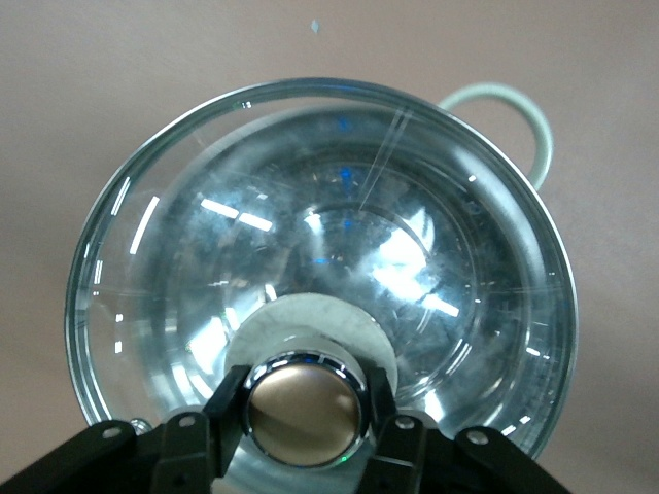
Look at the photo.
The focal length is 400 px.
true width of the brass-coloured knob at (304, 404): 0.038 m
